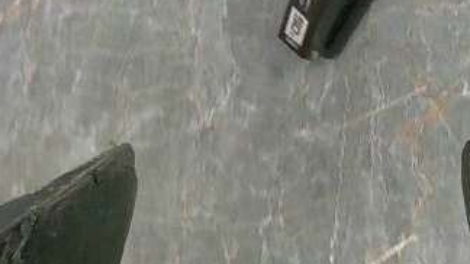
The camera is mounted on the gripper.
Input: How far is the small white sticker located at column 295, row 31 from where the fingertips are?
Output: About 18 cm
